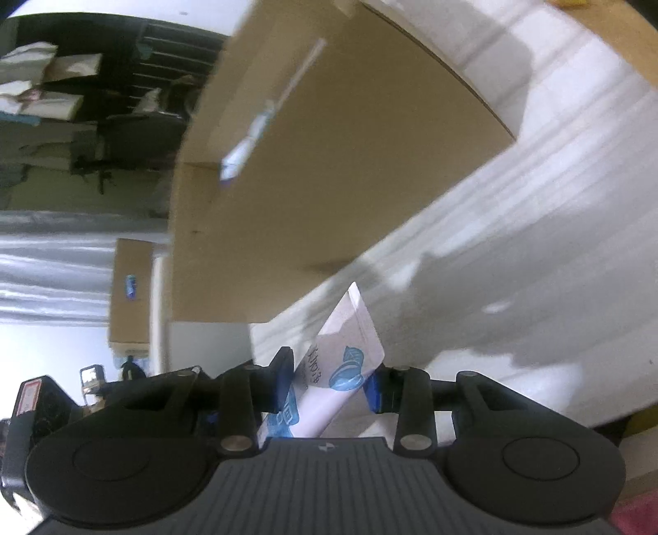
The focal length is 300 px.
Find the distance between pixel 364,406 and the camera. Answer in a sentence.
Pixel 364,406 sits about 21.5cm away.
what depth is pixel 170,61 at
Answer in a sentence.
The camera is 142.1cm from pixel 170,61.
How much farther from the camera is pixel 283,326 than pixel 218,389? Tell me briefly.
24.1cm more distance.
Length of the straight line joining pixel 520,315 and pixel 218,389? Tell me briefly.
Roughly 13.5cm.
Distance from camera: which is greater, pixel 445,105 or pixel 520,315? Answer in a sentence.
I'd go with pixel 520,315.
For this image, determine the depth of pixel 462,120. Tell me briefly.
Somewhere near 11.2cm.
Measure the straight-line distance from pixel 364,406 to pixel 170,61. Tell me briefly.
Around 222.1cm.
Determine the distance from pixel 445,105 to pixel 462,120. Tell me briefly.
Straight line: 1.4cm.
